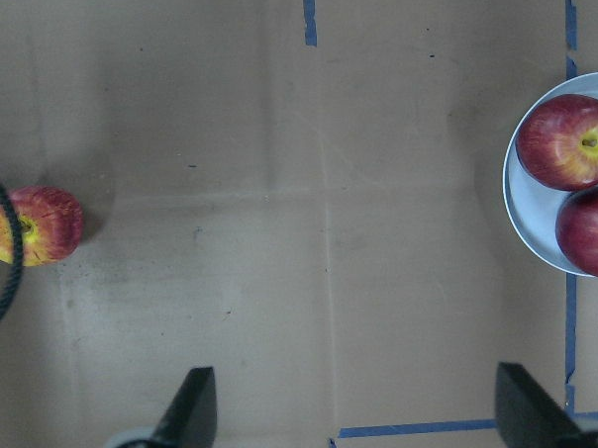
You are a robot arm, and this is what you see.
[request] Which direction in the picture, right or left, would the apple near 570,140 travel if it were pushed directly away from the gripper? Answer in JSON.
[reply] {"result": "right"}
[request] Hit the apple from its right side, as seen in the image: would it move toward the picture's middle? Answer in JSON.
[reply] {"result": "yes"}
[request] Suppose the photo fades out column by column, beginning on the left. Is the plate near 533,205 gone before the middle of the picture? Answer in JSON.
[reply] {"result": "no"}
